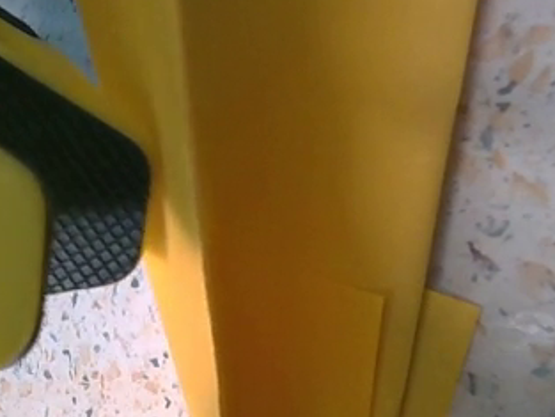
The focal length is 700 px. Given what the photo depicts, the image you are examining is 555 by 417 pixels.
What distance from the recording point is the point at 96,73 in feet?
0.42

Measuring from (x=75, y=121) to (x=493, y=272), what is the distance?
49mm

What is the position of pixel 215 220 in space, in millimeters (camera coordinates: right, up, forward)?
(-9, -2, 95)

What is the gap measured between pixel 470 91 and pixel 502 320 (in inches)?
1.01

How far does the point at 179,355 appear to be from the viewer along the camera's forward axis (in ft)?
0.35

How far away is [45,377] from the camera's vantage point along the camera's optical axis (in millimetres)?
136

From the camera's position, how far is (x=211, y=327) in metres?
0.10

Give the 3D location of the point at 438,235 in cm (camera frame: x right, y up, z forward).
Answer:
(1.8, -0.3, 8.2)

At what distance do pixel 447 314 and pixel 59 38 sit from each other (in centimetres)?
10.0

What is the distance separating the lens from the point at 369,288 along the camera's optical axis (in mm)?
84

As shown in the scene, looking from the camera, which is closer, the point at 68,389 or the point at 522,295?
the point at 522,295

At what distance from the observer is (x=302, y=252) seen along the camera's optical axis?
0.09m

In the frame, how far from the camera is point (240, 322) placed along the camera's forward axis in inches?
3.67

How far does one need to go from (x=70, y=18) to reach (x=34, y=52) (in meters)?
0.06

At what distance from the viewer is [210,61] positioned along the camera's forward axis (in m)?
0.10

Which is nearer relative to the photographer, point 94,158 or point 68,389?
point 94,158

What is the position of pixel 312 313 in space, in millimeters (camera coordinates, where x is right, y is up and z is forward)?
(4, -13, 88)

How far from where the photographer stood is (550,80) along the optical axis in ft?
0.25

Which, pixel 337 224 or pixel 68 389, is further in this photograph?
pixel 68 389
